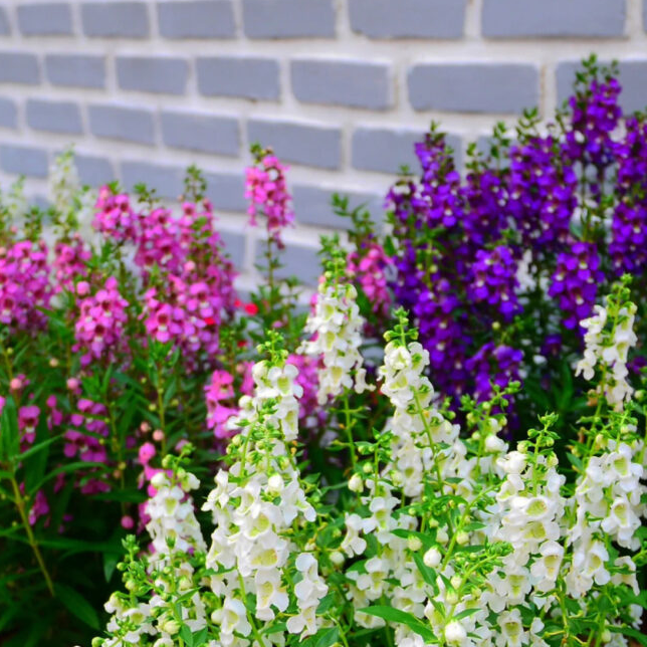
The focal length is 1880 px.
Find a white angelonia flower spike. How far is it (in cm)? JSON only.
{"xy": [336, 339], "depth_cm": 155.2}
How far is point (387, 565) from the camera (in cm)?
148.6
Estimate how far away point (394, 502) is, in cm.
146.7
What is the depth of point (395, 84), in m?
2.246
